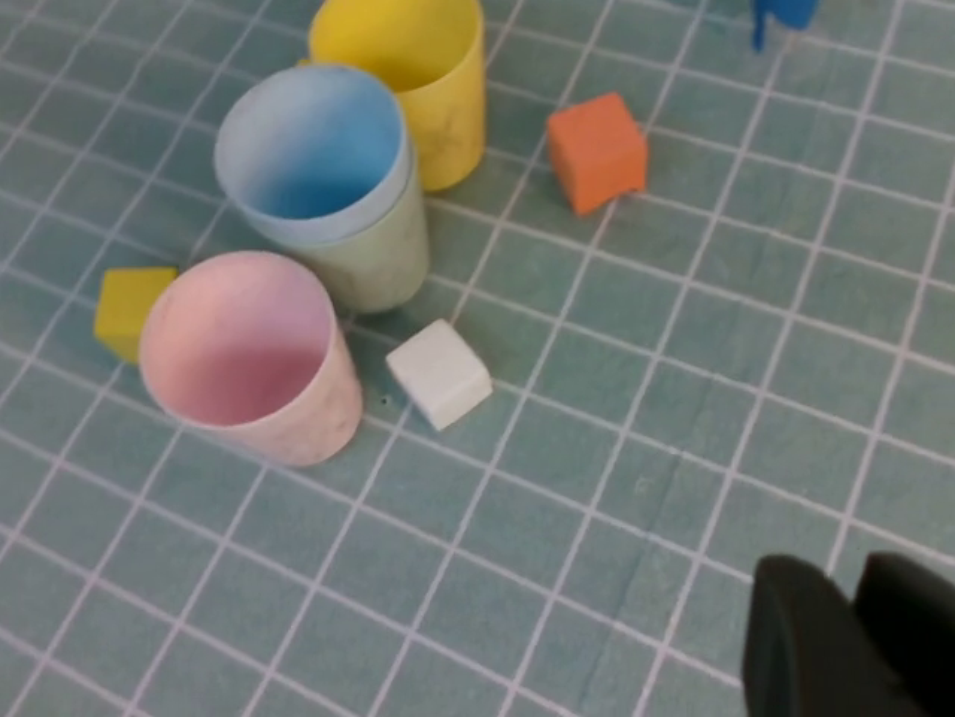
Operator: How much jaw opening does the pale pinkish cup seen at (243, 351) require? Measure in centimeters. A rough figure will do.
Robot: Maybe 9cm.
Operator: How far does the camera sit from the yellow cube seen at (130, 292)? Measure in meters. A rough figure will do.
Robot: Around 0.42m.
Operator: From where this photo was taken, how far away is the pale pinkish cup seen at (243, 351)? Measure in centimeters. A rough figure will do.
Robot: The depth is 39cm.
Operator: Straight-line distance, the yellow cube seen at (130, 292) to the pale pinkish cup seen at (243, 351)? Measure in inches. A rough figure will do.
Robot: My estimate is 3in.
